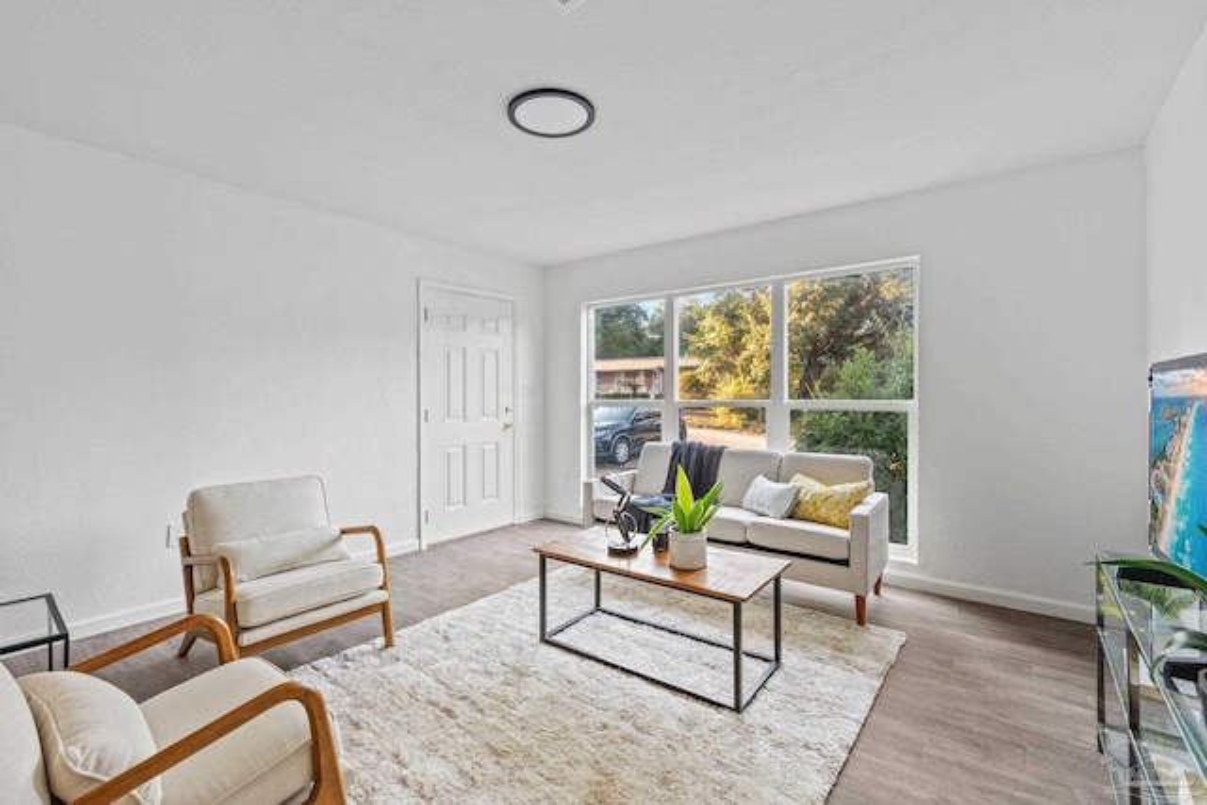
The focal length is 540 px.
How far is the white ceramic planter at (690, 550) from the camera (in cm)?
240.6
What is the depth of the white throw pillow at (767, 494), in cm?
338.3
